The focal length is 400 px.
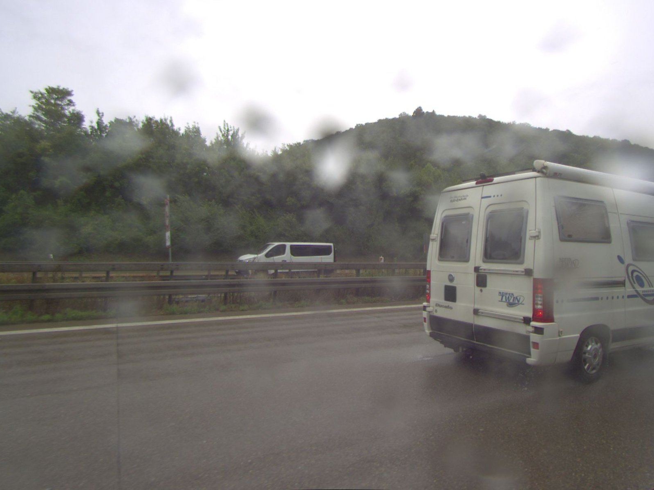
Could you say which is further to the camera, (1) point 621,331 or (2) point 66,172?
(2) point 66,172

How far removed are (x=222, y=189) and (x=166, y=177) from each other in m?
4.94

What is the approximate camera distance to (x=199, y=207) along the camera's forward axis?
3397 cm

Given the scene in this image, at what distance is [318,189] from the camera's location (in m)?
40.5

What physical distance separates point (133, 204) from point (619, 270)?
35.1 metres

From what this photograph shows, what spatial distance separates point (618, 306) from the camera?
4845 millimetres

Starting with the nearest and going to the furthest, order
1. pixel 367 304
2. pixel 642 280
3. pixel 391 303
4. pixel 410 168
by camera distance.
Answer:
pixel 391 303 → pixel 367 304 → pixel 642 280 → pixel 410 168

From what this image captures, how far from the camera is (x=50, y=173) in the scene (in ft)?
103

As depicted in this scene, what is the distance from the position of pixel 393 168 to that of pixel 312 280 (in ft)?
116

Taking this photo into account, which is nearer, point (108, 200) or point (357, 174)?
point (108, 200)

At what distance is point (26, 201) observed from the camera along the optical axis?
29.2 meters

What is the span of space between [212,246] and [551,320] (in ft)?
107

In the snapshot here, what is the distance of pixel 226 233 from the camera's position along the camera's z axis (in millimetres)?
34488

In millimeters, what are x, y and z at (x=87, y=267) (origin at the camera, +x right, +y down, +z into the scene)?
(-5739, 515, 9898)

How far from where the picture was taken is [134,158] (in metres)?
34.1

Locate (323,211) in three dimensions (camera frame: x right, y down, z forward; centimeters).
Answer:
(-37, -322, 4072)

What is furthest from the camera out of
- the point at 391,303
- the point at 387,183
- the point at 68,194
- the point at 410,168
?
the point at 410,168

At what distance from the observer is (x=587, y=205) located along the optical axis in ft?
15.5

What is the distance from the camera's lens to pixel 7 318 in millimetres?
7951

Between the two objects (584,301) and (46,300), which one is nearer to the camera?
(584,301)

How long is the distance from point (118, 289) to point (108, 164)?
27572 mm

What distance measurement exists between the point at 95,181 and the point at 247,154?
41.3 feet

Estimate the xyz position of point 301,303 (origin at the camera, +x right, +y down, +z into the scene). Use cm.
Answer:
(-68, 149, 1072)
